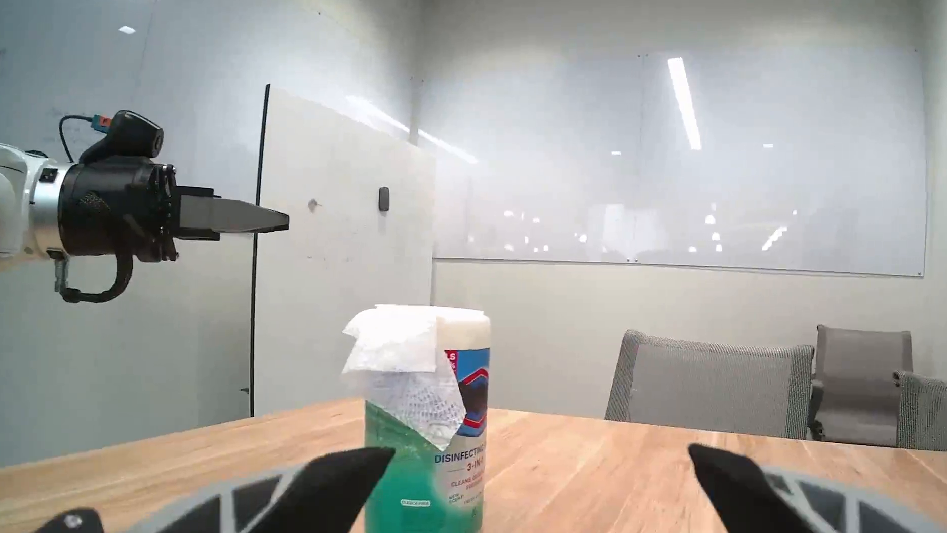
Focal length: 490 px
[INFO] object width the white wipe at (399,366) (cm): 8
